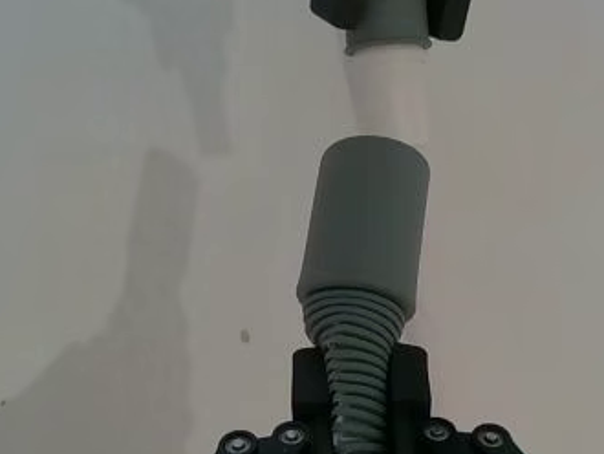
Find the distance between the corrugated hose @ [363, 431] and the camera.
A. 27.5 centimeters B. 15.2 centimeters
B.

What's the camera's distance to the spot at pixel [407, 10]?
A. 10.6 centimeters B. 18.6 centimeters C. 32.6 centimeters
B.

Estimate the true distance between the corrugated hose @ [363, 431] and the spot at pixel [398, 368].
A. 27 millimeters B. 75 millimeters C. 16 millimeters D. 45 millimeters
C.

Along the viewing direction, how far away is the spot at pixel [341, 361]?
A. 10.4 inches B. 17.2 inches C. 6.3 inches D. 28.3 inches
C.

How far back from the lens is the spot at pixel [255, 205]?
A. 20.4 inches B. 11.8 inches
B.

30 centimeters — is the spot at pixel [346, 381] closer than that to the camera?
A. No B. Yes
B.

